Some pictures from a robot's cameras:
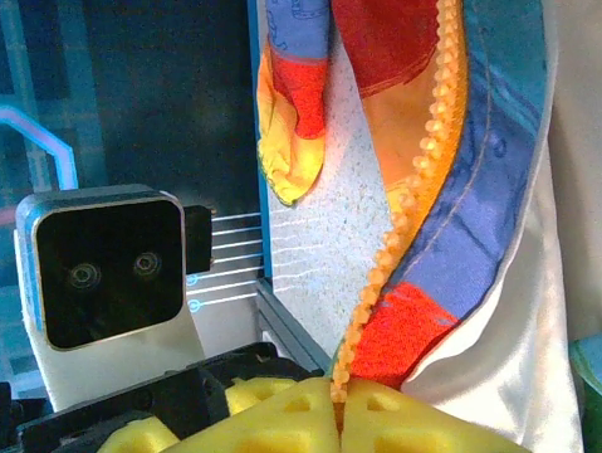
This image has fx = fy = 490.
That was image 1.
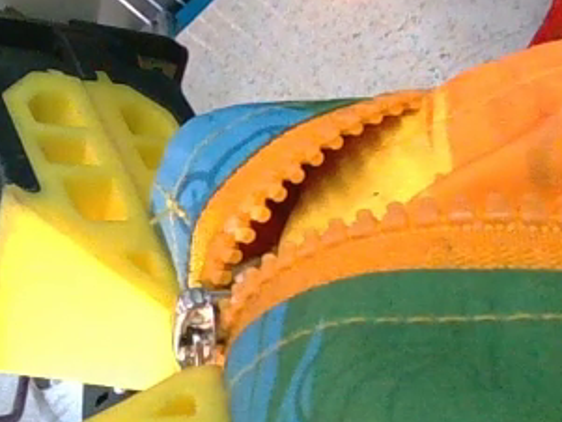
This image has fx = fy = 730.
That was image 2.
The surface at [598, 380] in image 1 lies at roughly 15.4 centimeters from the camera.
